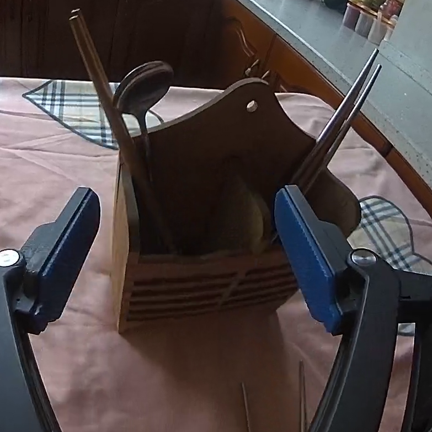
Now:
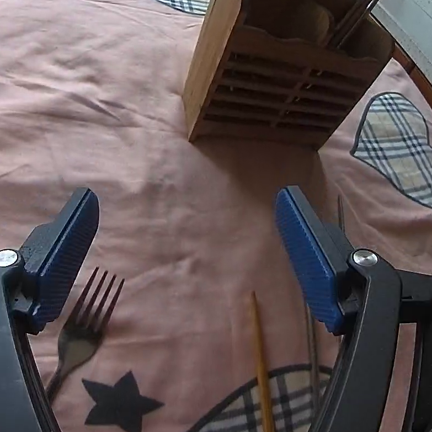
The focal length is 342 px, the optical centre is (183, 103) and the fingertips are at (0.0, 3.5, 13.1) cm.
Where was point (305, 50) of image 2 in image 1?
[232, 261]
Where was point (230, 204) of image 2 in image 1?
[167, 403]
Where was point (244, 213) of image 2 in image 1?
[183, 410]
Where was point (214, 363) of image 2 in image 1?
out of view
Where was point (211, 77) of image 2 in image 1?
[121, 293]
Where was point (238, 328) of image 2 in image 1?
out of view
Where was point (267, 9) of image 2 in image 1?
[189, 191]
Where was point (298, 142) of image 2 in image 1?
[249, 311]
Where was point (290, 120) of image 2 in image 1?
[233, 304]
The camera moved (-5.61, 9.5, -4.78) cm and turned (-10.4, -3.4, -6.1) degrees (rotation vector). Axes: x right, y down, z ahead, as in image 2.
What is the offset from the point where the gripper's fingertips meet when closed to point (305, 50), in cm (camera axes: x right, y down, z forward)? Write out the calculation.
Same point in image 1: (232, 261)
Lens distortion: too large to triangulate
Depth by eye ≈ 23.0 cm
Right of the camera ≈ 8.7 cm
Down from the camera ≈ -3.8 cm
Offset = (right, down, depth) - fingertips = (8.7, -3.8, 23.0) - (0.0, 3.5, 13.1) = (8.7, -7.3, 9.9) cm
Would closing now pinch that exact spot? no
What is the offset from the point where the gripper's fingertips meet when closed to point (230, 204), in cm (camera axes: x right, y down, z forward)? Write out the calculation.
Same point in image 1: (167, 403)
Lens distortion: too large to triangulate
Depth by eye ≈ 25.0 cm
Right of the camera ≈ 3.5 cm
Down from the camera ≈ 7.7 cm
Offset = (right, down, depth) - fingertips = (3.5, 7.7, 25.0) - (0.0, 3.5, 13.1) = (3.5, 4.2, 11.9) cm
Would closing now pinch that exact spot? no
